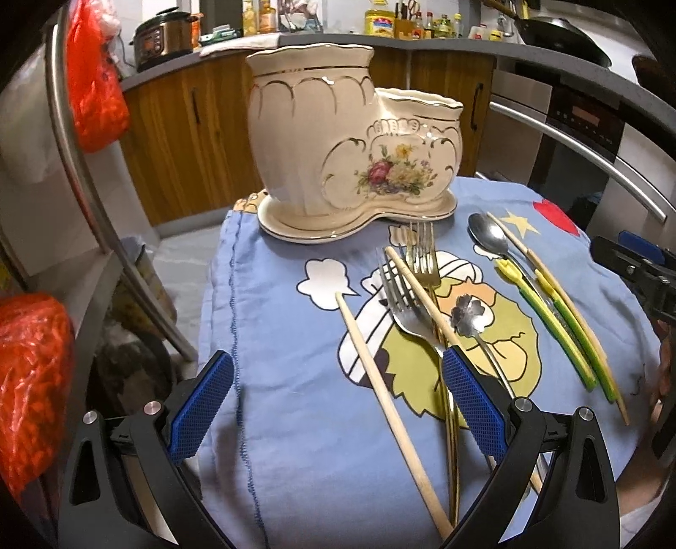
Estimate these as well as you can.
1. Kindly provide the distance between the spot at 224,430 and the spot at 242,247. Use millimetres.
137 millimeters.
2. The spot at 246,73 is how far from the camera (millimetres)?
671 millimeters.
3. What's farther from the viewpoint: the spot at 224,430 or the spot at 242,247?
The spot at 242,247.
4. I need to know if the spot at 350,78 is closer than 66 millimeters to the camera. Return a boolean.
False
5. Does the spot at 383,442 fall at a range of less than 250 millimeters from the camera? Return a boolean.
True
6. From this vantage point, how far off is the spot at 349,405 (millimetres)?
124 millimeters.
